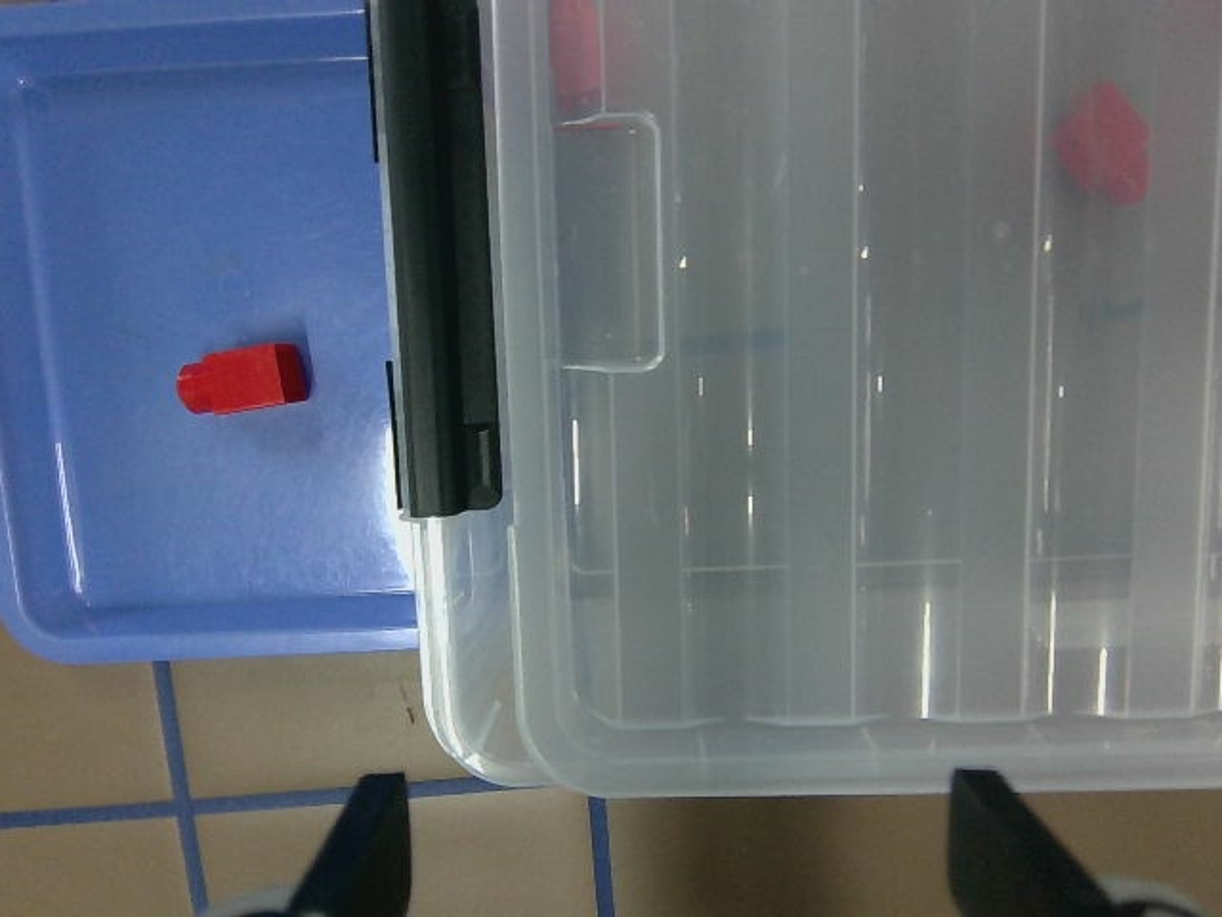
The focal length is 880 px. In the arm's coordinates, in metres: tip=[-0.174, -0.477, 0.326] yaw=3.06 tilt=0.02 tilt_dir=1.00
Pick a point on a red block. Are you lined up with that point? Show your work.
Red block: at (264, 373)
Spot straight below the gripper: (645, 492)
Error right in the image ≈ -0.195 m
Error up in the image ≈ 0.066 m
Image right, in the arm's axes = (cos(yaw), sin(yaw)) = (cos(3.06), sin(3.06)) = (-0.997, 0.082)
Image up, in the arm's axes = (-sin(yaw), cos(yaw)) = (-0.082, -0.997)
Move = error right * image right + error up * image up = -0.195 * (-0.997, 0.082) + 0.066 * (-0.082, -0.997) = (0.189, -0.082) m
Goal = tip + move = (-0.174, -0.477) + (0.189, -0.082) = (0.015, -0.559) m
Distance to move = sqrt(0.189^2 + (-0.082)^2) = 0.206 m
Lined up (within 0.02 m)? 0.206 >= 0.02, so no
